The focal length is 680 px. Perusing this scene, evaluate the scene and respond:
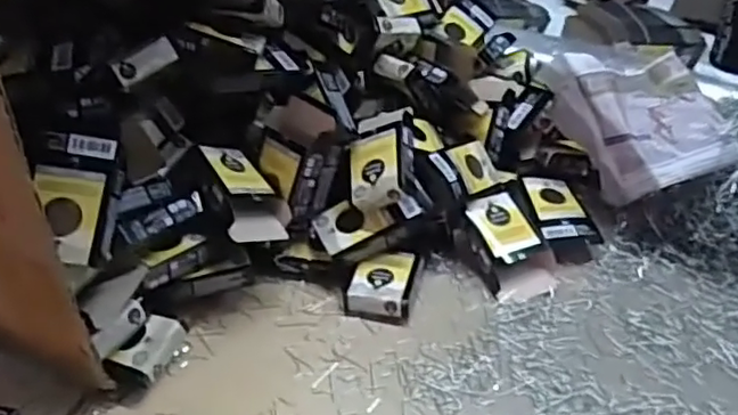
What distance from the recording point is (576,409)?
486 mm

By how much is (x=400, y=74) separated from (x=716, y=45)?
544 mm

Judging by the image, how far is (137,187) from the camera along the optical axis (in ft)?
1.769

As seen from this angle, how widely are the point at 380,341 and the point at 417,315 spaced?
0.042m

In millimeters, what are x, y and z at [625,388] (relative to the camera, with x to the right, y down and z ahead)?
(190, 134, 503)

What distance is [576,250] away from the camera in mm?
616

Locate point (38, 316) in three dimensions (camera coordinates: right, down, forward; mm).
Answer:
(-222, 73, 455)

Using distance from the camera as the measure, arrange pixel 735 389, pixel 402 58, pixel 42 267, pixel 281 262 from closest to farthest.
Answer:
pixel 42 267, pixel 735 389, pixel 281 262, pixel 402 58

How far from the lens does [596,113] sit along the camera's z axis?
62.6 centimetres

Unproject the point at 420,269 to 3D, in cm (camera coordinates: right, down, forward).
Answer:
(4.6, 5.5, 60.6)

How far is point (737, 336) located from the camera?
53.8cm

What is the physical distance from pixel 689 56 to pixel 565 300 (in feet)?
1.564

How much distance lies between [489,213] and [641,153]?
0.143 meters

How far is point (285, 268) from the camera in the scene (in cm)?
60.1

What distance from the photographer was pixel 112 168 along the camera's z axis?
461 millimetres

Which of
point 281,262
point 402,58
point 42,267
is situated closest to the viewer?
point 42,267

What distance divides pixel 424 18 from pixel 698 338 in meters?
0.419

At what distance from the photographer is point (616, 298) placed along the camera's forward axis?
0.577 metres

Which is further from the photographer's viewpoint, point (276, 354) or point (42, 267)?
point (276, 354)

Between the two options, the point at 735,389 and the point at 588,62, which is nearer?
the point at 735,389

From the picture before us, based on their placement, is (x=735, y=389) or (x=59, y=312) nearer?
(x=59, y=312)

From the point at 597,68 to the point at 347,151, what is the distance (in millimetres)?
247

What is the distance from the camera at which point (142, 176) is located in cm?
54.3
